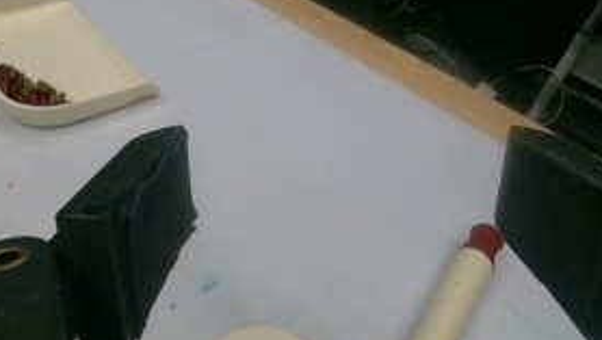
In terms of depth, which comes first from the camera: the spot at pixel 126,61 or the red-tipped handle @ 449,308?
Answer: The red-tipped handle @ 449,308
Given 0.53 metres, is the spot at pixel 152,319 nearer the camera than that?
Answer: Yes
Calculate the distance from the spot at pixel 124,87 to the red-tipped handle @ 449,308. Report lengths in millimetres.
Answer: 285 millimetres
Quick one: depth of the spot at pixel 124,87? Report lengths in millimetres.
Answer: 371 millimetres
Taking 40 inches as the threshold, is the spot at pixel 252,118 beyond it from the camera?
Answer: No
